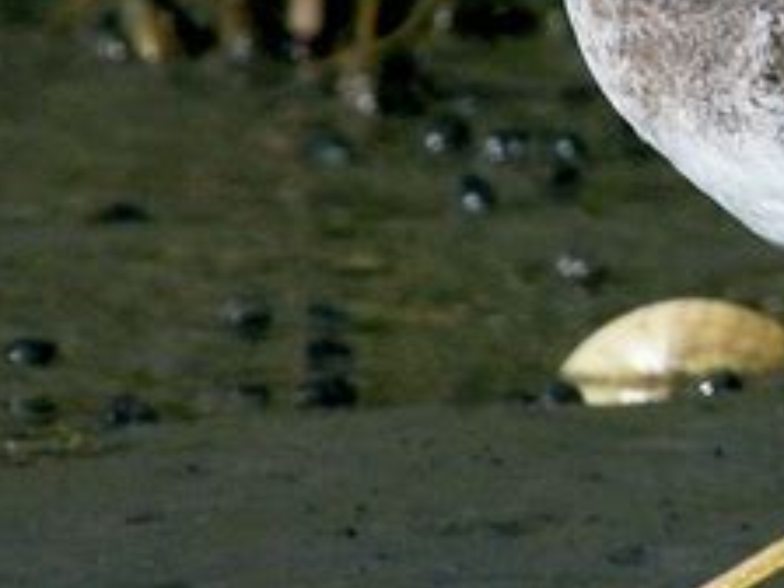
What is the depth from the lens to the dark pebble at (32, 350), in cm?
1081.2
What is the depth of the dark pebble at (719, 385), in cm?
1048.0
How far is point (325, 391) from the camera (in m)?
10.547
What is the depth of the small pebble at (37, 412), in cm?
1041.8
